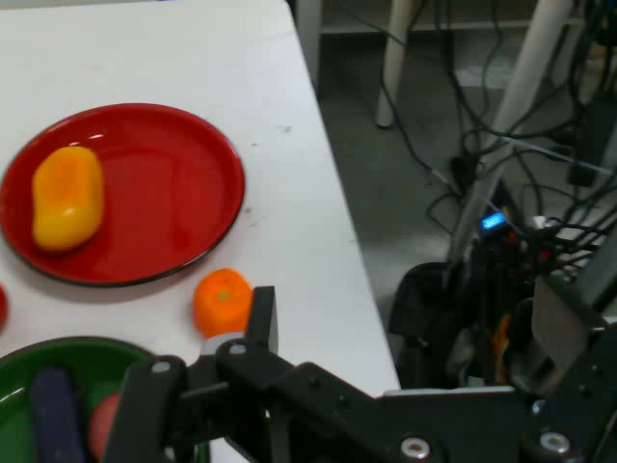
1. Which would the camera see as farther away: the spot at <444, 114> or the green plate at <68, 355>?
spot at <444, 114>
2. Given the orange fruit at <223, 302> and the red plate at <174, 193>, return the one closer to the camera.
orange fruit
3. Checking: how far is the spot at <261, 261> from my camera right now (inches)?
23.4
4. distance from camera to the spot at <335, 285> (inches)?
23.0
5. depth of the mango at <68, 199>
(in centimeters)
55.8
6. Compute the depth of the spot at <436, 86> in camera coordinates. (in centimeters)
174.9
